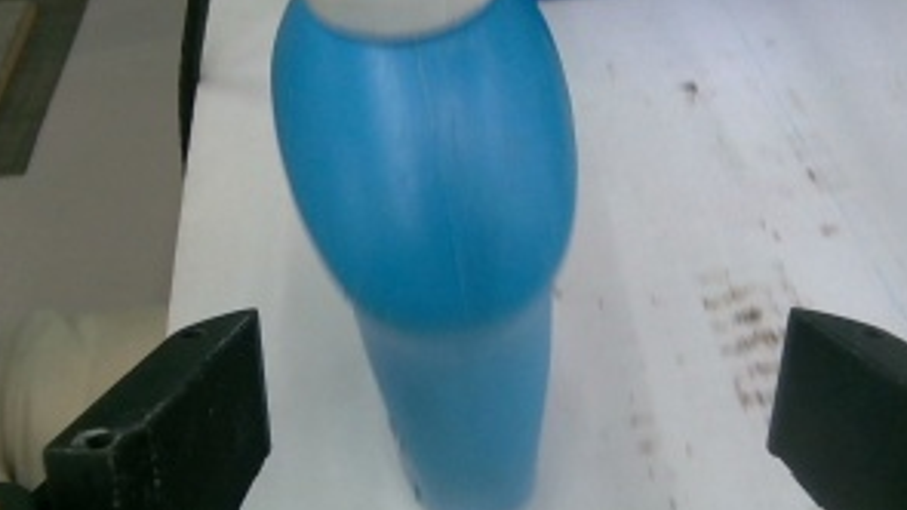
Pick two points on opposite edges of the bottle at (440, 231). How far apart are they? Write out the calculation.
Actual size ≈ 4.4 cm
Edge pixels: (308, 231), (570, 231)
Apparent size = 570 - 308 = 262 px
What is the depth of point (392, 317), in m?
0.110
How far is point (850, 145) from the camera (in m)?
0.310
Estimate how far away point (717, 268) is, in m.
0.279
